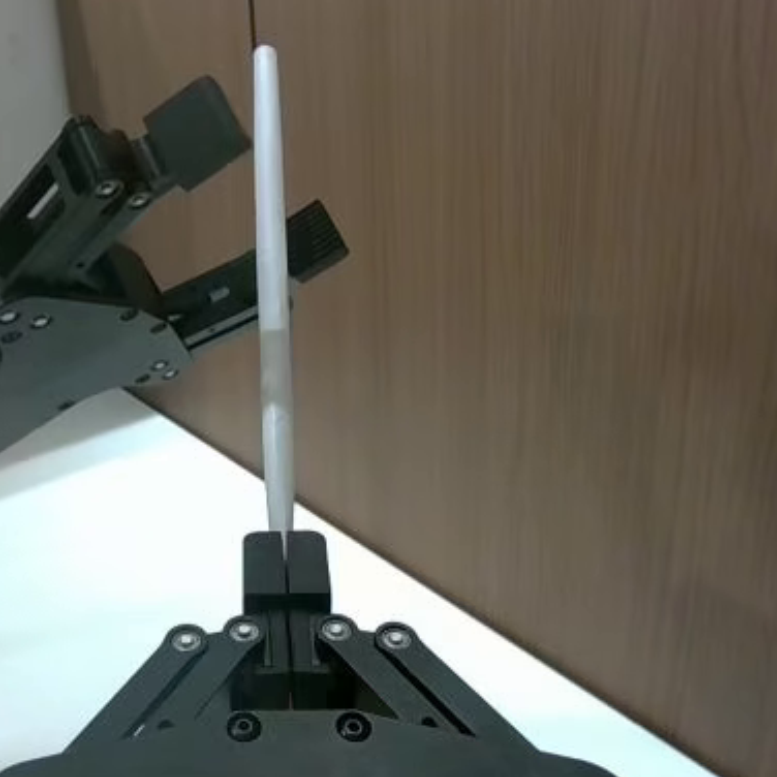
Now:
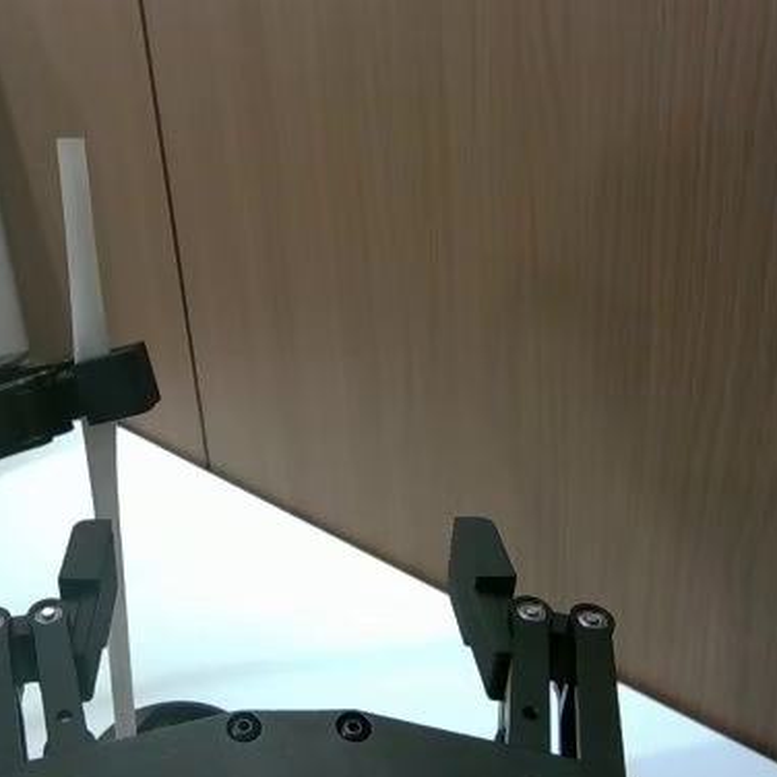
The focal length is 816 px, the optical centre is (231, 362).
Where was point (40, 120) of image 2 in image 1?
[131, 107]
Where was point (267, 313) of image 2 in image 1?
[363, 335]
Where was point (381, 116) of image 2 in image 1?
[516, 136]
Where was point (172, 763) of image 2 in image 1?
on the gripper
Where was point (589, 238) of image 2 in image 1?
[762, 293]
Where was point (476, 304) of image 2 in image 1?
[610, 353]
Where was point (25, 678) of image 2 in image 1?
on the gripper
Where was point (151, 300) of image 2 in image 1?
hidden
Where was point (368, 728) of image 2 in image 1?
on the gripper
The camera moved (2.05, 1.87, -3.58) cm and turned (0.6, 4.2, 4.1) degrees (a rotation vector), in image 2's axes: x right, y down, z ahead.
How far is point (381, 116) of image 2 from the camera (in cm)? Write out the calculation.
Match in image 1: (516, 136)
Lens distortion: small
With the camera's turn undone = (516, 136) rotated by (-0.6, -4.2, -4.1) degrees = (434, 133)
Parallax in x = 434 - 381 = 53 px
Pixels from centre = 434 - 231 = 203 px
Depth = (focal length * move right - pixels from centre * move ahead) / parallax = (816 * 2.05 - 203 * (-3.58)) / 53 = (1672.8 - (-726.74)) / 53 = 2399.54 / 53 = 45.3 cm
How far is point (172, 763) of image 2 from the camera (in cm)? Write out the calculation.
Match in image 1: it moves with the camera, so can't triangulate
Depth ~ 11.8 cm
